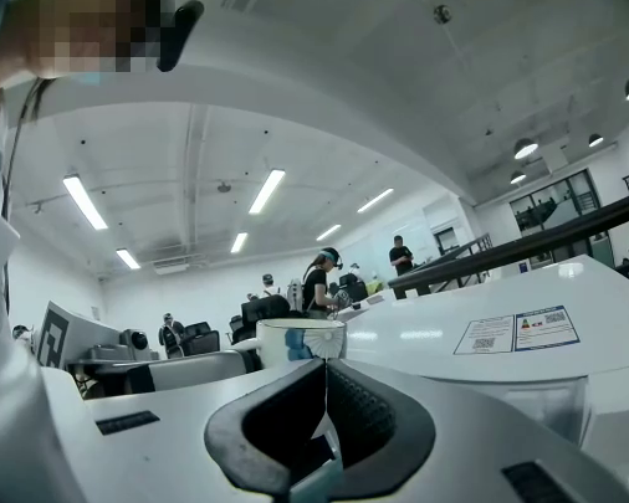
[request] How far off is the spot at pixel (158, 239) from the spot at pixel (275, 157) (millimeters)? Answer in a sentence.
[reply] Taking depth into account, the spot at pixel (275, 157) and the spot at pixel (158, 239) are 3477 millimeters apart.
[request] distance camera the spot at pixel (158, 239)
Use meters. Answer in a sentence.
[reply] The camera sees the spot at pixel (158, 239) at a depth of 3.956 meters.
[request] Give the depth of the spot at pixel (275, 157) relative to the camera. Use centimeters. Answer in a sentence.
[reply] Measured from the camera, the spot at pixel (275, 157) is 321.1 centimeters away.
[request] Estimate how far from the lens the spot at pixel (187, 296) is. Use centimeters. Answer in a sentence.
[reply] Along the camera's viewing axis, the spot at pixel (187, 296) is 447.3 centimeters out.
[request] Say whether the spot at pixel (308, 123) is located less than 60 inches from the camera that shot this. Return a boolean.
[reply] True
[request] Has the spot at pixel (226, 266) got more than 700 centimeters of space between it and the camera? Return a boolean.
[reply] False
